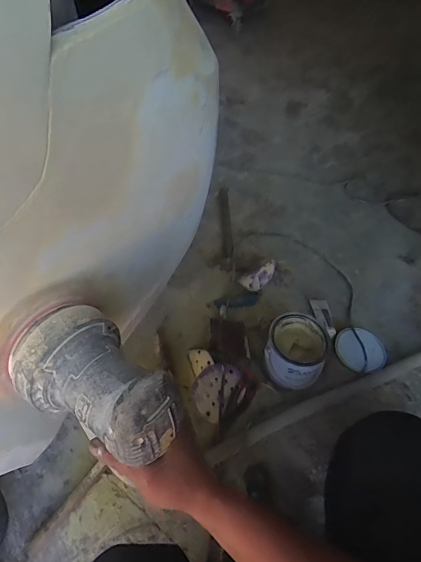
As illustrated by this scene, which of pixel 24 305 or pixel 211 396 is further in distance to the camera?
pixel 211 396

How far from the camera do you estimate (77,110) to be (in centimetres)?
31.0

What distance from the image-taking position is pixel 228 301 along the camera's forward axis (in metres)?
1.12

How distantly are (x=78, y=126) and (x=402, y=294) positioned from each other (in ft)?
3.86

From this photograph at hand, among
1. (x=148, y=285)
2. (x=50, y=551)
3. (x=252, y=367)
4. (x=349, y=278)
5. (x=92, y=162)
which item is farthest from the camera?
(x=349, y=278)

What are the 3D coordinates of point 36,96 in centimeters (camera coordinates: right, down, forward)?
(-12.8, -13.6, 27.3)

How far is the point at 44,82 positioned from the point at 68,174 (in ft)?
0.25

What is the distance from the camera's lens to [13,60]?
24.7cm

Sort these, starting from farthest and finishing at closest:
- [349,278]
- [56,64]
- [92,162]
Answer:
1. [349,278]
2. [92,162]
3. [56,64]

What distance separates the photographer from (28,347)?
13.70 inches

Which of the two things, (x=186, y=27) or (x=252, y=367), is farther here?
(x=252, y=367)

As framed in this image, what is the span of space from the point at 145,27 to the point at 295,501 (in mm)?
868

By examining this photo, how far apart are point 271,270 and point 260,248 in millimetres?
142

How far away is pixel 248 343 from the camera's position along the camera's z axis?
3.381 ft

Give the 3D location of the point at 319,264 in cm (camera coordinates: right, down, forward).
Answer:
(36.4, -5.3, 123.6)

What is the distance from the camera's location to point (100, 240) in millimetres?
409

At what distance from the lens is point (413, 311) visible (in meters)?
1.13

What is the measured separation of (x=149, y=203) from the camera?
0.46 metres

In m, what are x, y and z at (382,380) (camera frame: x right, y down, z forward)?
(0.459, 0.265, 0.988)

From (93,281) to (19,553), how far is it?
662 mm

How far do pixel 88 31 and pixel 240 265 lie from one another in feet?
3.26

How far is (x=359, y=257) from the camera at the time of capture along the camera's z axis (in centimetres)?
129.5

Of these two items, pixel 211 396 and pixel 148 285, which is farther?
pixel 211 396
